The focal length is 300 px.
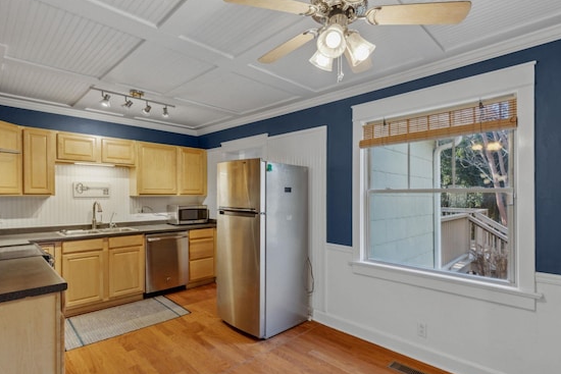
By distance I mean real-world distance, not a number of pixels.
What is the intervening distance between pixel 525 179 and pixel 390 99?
1237 mm

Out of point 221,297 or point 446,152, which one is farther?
point 221,297

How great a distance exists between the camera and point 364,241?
3.05 metres

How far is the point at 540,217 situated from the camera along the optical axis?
2117 mm

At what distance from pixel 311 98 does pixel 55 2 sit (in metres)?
2.39

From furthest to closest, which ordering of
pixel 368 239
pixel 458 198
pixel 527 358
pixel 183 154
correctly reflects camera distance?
pixel 183 154 > pixel 368 239 > pixel 458 198 > pixel 527 358

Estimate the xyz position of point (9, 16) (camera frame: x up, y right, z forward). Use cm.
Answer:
(104, -166, 183)

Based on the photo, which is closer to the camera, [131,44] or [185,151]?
[131,44]

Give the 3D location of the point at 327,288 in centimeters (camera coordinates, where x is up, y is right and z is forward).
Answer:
(-111, 51, 328)

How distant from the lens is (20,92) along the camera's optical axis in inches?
125

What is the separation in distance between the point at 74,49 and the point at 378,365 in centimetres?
347

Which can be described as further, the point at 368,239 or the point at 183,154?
the point at 183,154

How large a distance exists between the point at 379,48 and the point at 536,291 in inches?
79.9

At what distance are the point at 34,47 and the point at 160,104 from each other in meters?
1.52

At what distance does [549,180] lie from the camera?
6.85 feet

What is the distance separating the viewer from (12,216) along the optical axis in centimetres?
342

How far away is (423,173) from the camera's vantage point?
278 centimetres

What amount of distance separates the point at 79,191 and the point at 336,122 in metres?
3.42

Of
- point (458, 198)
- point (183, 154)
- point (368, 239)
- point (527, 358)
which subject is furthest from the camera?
point (183, 154)

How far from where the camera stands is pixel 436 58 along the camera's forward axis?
2474 mm

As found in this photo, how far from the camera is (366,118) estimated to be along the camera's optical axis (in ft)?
9.89

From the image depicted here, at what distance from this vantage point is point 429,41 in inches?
86.9

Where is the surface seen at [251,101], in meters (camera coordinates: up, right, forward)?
(1.01, -0.35, 3.59)
